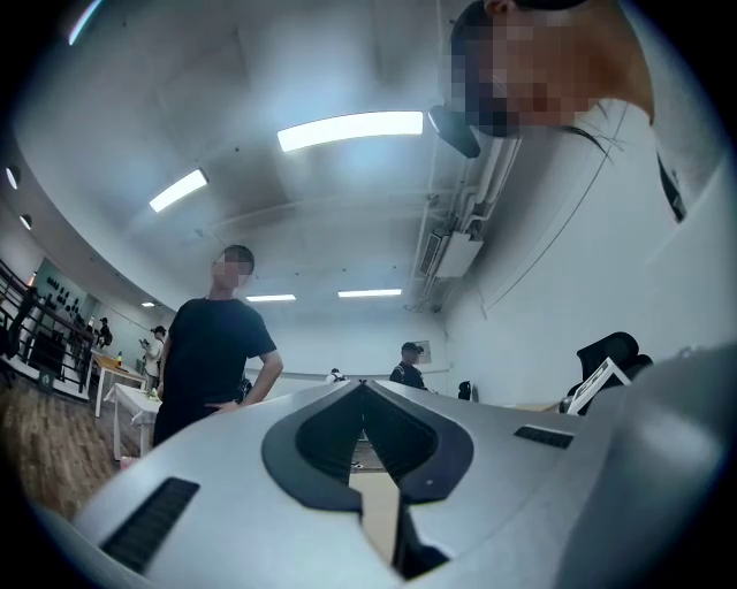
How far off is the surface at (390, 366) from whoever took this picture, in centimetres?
Depth: 422.2 centimetres.
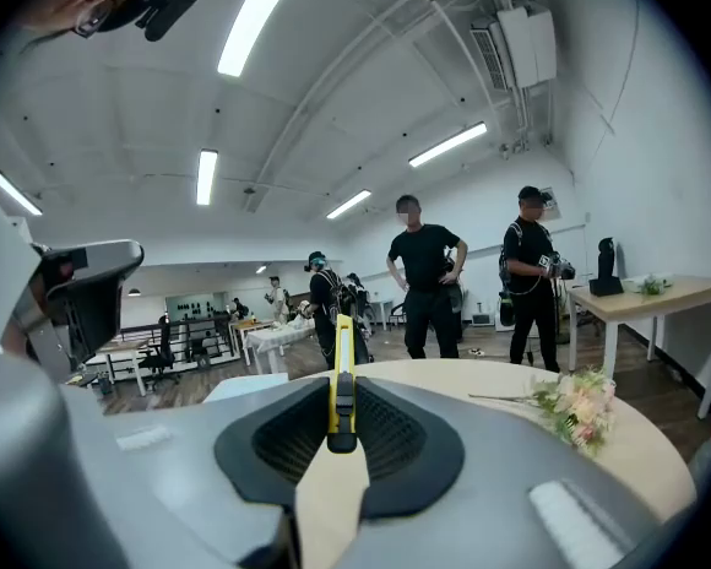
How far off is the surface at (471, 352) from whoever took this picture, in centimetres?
Depth: 235.8 centimetres.
